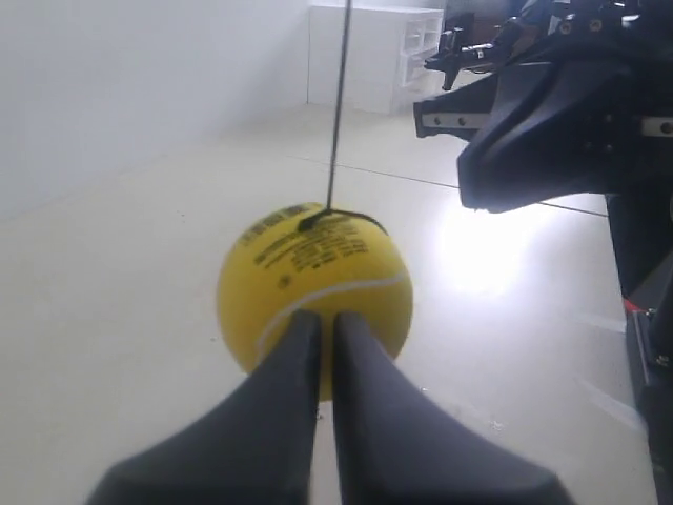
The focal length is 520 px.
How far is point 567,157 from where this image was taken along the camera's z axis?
213 millimetres

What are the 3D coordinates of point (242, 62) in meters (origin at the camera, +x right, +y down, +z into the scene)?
(-0.180, -0.326, 1.017)

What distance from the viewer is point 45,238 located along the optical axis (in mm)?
611

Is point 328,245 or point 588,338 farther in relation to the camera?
point 588,338

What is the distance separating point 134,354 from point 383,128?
2.678ft

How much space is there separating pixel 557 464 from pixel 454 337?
0.141m

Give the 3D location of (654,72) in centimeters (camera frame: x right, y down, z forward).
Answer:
(13.2, -6.5, 21.5)

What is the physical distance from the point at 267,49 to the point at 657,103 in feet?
3.179

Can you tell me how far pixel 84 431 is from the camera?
36.1 cm

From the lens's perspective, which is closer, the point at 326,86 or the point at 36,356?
the point at 36,356

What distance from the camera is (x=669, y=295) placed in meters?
0.433

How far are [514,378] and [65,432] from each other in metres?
0.342

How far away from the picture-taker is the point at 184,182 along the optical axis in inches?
30.97

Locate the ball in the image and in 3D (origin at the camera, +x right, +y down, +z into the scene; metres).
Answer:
[315, 280], at (-0.005, 0.013, 0.128)

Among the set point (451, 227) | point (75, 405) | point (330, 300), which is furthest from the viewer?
point (451, 227)

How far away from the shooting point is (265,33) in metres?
1.060

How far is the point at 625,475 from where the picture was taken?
352mm

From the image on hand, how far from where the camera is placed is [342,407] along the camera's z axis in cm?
9.3
